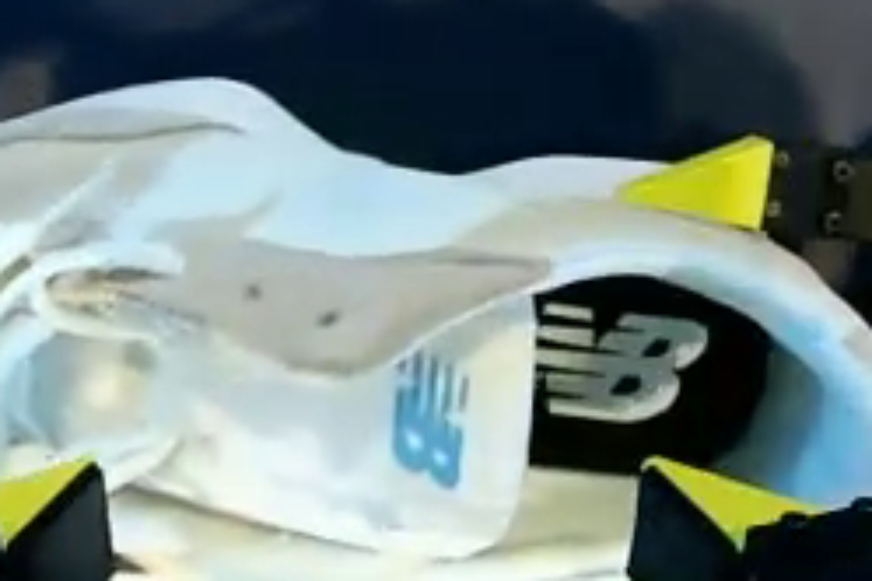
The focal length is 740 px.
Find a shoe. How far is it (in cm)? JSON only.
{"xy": [299, 334], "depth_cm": 10.9}
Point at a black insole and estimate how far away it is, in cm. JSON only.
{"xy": [649, 369], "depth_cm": 17.6}
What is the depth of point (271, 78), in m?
0.21
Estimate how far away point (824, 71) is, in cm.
19.9
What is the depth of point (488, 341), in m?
0.12
